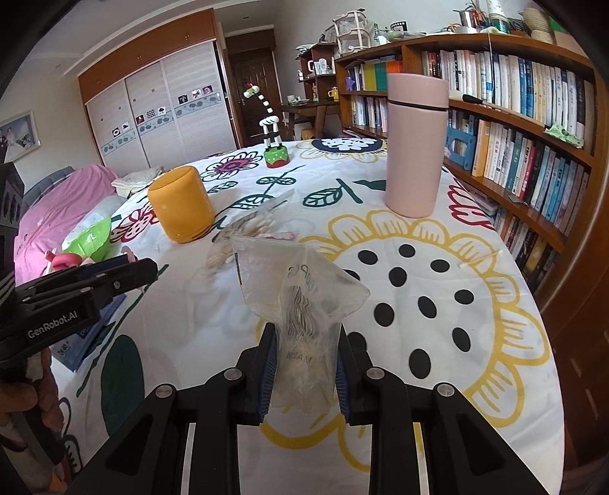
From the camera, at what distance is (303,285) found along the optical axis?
0.364 feet

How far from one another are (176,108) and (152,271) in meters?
3.73

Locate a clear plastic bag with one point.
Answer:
[300, 304]

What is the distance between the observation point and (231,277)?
21.4 cm

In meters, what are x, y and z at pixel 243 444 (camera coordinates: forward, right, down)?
(0.111, -0.039, 0.110)

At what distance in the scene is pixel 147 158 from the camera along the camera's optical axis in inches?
108.38

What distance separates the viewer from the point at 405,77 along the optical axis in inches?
5.61

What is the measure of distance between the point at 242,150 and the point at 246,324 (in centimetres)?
51.3

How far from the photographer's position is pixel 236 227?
0.22 meters

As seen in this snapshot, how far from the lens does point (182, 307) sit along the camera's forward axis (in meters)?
0.20

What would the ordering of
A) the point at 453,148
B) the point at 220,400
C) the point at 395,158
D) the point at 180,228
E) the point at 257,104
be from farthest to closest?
the point at 257,104, the point at 453,148, the point at 180,228, the point at 395,158, the point at 220,400

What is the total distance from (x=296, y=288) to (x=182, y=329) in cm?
13.0

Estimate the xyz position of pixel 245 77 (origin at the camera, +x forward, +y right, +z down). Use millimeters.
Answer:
(3728, -1319, -4164)

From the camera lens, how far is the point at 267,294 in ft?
0.38

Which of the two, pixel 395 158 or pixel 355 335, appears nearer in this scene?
pixel 355 335

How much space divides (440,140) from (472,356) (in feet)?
0.64

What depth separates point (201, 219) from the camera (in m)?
0.26

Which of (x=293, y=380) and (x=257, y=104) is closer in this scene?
(x=293, y=380)
